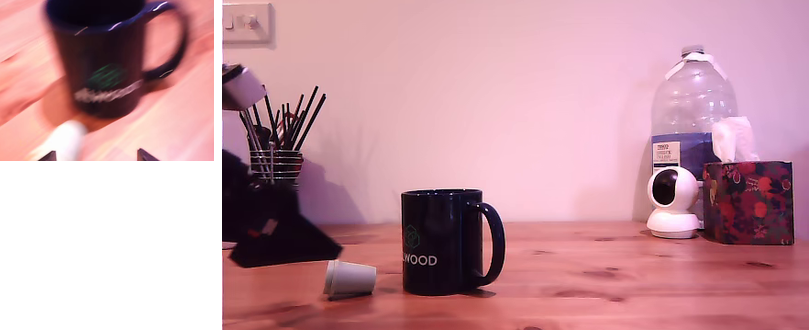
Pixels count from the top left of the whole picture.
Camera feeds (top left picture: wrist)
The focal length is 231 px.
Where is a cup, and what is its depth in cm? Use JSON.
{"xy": [105, 47], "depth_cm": 15.9}
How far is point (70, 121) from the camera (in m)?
0.224
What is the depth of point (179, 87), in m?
0.236
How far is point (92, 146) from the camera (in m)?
0.203
